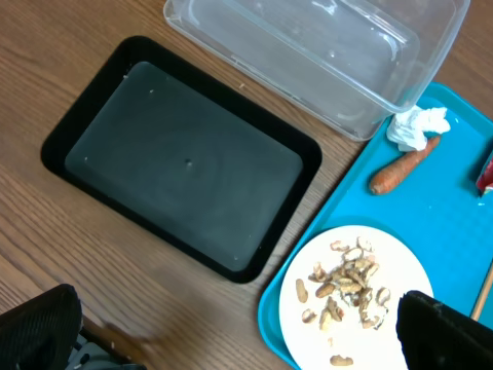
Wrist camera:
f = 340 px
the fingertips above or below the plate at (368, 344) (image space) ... above
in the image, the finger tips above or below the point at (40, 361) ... above
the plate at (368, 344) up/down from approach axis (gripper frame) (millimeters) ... 261 down
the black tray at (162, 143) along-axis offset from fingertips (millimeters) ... 310
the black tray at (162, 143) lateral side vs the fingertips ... left
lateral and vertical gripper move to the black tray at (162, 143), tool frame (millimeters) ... 92 to the left / 58 down
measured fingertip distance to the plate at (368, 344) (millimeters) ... 357
